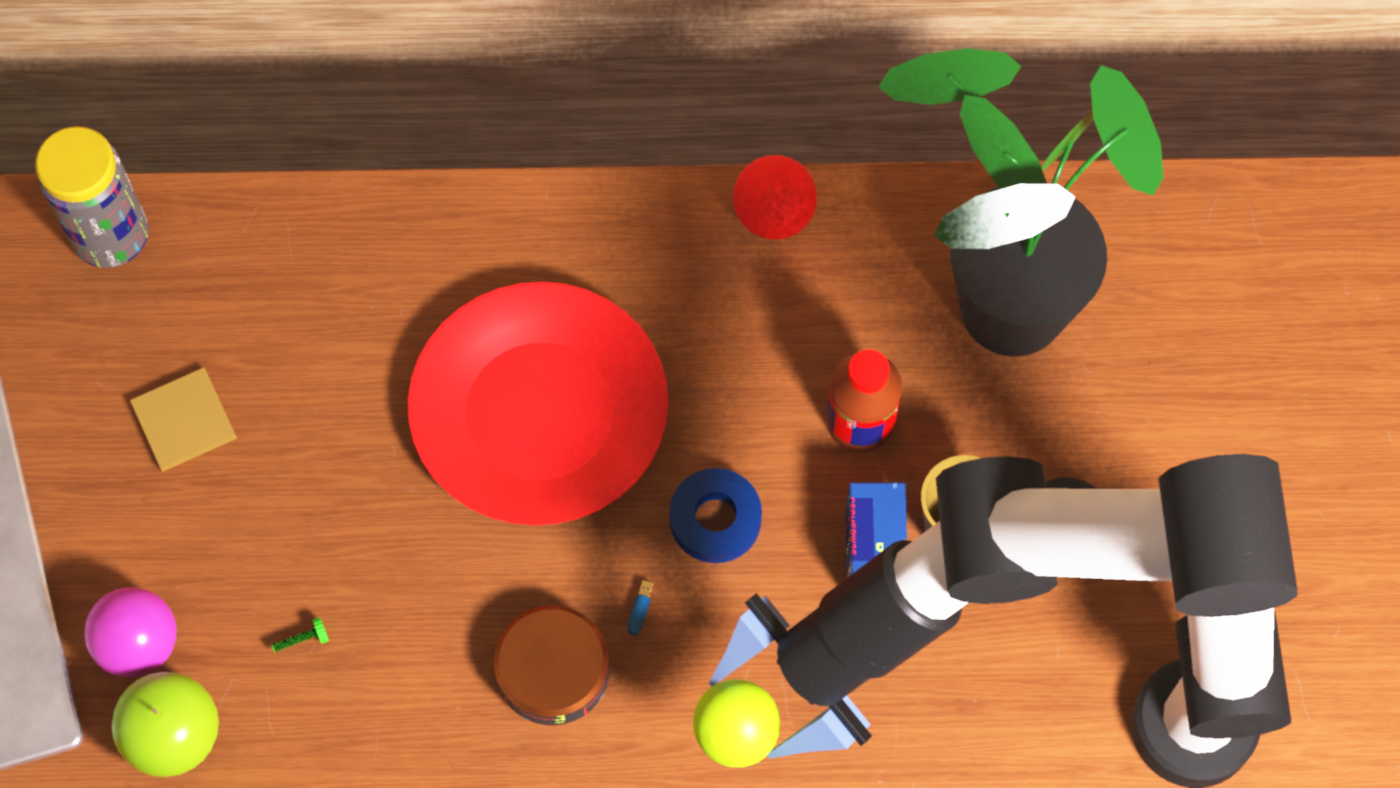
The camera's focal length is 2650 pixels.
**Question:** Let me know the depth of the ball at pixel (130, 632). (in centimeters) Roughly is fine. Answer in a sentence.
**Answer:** Relative to the camera, the ball at pixel (130, 632) sits at a depth of 194 cm.

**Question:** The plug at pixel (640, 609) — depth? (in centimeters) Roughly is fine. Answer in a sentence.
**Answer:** The range from the camera to the plug at pixel (640, 609) is 200 cm.

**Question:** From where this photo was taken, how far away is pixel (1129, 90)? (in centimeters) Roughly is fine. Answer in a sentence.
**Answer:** As far as I can tell, pixel (1129, 90) is 190 cm from the camera.

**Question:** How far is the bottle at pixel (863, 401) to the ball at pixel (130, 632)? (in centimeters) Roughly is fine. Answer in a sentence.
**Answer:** The straight-line distance between the bottle at pixel (863, 401) and the ball at pixel (130, 632) is 57 cm.

